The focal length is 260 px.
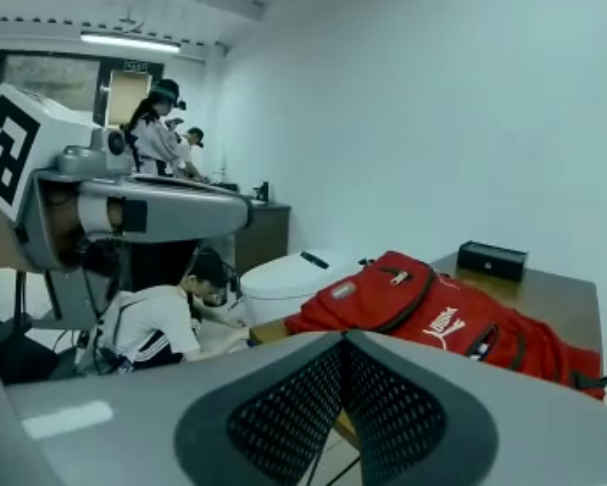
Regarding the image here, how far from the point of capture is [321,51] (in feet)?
5.477

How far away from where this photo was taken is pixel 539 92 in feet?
2.162

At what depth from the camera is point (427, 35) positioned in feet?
3.252

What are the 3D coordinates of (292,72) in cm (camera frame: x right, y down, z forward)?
(-13.8, -144.5, 200.9)

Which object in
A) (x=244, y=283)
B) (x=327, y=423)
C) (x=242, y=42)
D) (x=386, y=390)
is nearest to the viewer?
(x=386, y=390)

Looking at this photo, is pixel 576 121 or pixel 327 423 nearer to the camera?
pixel 327 423

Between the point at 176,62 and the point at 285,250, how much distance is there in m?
3.762

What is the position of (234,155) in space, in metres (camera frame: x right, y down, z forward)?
(-0.872, -1.056, 3.148)

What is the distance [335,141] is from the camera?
165.7cm

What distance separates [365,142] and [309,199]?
0.667 metres

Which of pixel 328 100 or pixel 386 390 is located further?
pixel 328 100

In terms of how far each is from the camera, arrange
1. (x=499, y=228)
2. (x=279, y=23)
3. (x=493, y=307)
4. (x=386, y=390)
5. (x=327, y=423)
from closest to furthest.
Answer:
(x=386, y=390), (x=327, y=423), (x=493, y=307), (x=499, y=228), (x=279, y=23)

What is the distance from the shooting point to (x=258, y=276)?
4.719ft

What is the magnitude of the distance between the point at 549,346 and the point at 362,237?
1.262 meters

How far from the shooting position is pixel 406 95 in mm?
1169

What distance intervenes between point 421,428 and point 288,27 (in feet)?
9.294

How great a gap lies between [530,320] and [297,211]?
6.014ft

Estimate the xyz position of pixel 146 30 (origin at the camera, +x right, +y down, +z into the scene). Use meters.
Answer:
(-2.470, -2.999, 2.996)

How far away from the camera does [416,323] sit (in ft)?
1.308

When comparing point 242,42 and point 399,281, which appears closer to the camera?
point 399,281

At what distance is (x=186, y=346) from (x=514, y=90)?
1528mm

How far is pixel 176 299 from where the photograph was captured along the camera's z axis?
86.2cm

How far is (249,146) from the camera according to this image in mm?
2752
